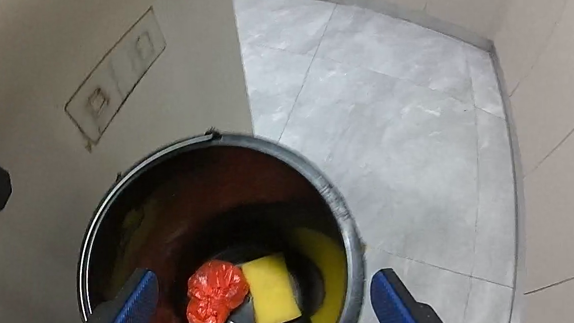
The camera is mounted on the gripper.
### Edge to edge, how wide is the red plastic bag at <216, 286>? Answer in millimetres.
78 millimetres

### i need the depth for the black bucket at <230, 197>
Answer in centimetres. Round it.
36 centimetres

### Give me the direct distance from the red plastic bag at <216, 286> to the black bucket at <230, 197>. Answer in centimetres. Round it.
15 centimetres

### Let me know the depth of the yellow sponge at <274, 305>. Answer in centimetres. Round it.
42 centimetres

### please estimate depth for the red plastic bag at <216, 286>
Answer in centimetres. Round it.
42 centimetres

